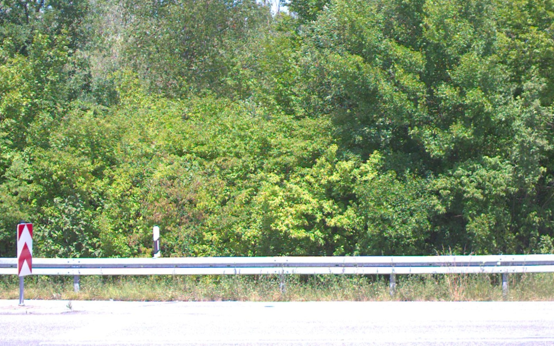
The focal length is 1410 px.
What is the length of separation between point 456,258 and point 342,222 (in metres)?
2.71

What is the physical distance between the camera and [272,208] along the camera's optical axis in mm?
28073

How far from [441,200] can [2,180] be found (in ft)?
29.7

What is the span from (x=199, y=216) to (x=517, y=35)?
316 inches

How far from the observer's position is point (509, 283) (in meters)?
27.2

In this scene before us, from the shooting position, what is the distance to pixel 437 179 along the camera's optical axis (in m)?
26.8

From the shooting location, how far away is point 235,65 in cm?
3913

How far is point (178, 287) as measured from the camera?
84.3 feet

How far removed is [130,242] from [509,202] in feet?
25.1

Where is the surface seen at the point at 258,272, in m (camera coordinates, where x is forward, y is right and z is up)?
(25.31, -0.33, -1.78)

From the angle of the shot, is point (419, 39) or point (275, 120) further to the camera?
point (275, 120)

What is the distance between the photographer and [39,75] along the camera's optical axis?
30165 mm

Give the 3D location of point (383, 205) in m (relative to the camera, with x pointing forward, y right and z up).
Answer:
(26.19, 1.99, -0.60)

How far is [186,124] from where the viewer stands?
33.3 meters

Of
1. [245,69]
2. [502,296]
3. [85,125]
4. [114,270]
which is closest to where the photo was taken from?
[502,296]

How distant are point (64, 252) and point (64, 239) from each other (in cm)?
31

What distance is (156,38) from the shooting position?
3782 centimetres

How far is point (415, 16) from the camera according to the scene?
27.5 metres

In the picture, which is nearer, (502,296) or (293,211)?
(502,296)

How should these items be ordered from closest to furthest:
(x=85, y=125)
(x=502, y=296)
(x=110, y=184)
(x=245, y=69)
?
(x=502, y=296) < (x=110, y=184) < (x=85, y=125) < (x=245, y=69)

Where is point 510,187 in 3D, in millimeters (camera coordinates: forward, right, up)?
(26032, 4330, -275)

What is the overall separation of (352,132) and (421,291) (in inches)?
151

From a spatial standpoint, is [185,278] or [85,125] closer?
[185,278]
